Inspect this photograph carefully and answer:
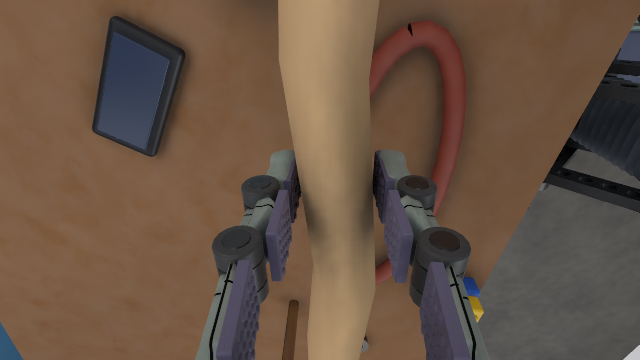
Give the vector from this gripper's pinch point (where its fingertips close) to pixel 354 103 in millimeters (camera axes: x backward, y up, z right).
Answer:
(42, 28, 3)

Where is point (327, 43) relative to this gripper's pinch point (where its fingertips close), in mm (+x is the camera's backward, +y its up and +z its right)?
(55, 41, -6)

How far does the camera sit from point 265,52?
31.0 cm

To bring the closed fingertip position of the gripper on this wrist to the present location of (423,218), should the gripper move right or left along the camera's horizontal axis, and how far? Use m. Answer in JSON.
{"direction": "right", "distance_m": 0.027}

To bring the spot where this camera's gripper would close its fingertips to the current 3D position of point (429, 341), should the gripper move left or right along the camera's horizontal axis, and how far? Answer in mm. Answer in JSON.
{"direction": "right", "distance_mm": 22}

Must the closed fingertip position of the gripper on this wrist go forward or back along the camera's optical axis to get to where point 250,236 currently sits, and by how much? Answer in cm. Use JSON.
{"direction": "back", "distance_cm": 4.3}

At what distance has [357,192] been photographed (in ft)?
0.371

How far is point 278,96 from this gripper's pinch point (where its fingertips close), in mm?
219

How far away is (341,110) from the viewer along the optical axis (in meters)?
0.094

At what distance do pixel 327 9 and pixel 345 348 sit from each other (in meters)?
0.145

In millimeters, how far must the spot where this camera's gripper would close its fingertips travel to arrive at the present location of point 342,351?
81

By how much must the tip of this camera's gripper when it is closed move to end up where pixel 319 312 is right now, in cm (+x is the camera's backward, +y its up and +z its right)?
(-1.8, -6.0, -0.8)

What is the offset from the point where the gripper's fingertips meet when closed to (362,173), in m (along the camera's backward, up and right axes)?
(0.028, 0.007, 0.007)

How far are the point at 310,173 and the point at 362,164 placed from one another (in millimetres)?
18

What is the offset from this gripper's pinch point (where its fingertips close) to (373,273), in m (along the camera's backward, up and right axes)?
(-0.011, -0.039, 0.018)

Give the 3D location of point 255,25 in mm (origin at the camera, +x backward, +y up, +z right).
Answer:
(-298, 144, -60)

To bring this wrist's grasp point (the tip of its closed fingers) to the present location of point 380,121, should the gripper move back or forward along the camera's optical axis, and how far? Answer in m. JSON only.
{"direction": "forward", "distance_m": 0.203}

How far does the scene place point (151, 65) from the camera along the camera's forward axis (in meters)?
0.302

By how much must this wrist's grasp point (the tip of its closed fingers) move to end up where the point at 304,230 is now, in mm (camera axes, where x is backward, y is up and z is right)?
(-283, -62, -28)

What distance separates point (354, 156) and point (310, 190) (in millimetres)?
20
